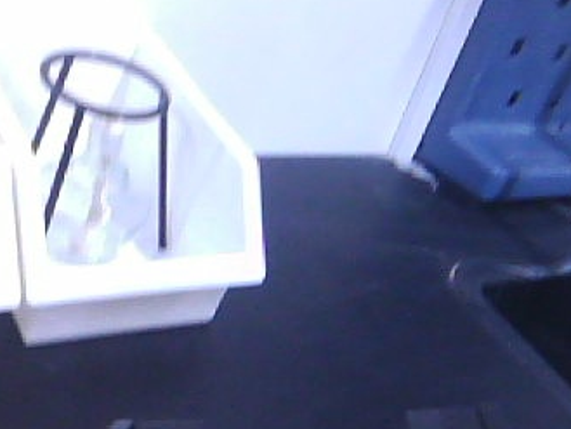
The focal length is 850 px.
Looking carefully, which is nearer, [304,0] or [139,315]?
[139,315]

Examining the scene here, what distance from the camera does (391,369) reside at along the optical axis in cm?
61.0

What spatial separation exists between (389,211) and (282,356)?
0.864 ft

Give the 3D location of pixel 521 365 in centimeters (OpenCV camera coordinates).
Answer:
(18.6, 11.9, 66.6)

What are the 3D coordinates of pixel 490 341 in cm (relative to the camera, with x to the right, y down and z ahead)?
(16.5, 10.2, 68.0)

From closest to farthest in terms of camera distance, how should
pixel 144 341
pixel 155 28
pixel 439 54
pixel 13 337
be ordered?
pixel 13 337
pixel 144 341
pixel 155 28
pixel 439 54

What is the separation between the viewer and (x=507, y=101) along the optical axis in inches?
36.01

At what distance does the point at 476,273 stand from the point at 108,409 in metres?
0.384

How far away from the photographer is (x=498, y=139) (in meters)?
0.903

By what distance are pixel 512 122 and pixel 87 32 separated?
0.491 m

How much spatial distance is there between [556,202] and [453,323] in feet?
1.022

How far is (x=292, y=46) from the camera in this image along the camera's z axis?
0.757m

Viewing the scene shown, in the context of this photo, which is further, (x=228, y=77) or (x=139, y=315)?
(x=228, y=77)

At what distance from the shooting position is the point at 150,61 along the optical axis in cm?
64.7

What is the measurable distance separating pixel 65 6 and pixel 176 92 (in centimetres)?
10.4

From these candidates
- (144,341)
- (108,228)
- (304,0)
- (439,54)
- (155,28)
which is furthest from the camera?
(439,54)

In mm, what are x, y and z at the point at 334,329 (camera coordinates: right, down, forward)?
(36, 85, 628)

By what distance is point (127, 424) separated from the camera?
0.113 metres

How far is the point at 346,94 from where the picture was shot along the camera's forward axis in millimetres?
826

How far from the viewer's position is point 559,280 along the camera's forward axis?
2.661 feet

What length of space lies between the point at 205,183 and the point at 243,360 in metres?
0.122

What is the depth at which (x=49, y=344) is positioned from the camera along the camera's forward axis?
52.3 cm

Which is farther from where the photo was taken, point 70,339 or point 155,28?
point 155,28
